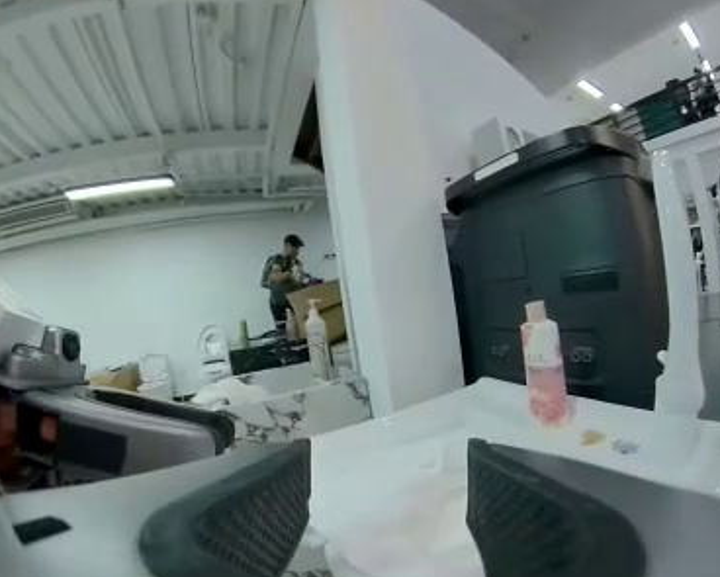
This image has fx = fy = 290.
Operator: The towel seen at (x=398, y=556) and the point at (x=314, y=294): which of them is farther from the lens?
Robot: The point at (x=314, y=294) is further.
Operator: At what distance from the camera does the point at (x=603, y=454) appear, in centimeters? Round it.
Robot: I'd estimate 30 cm.
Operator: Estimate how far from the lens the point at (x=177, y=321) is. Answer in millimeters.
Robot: Its depth is about 3656 mm.
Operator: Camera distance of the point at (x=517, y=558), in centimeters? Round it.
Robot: It's about 6 cm away.
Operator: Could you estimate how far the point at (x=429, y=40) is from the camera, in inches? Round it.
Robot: About 81 in.
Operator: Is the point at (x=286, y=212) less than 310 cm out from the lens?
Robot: no
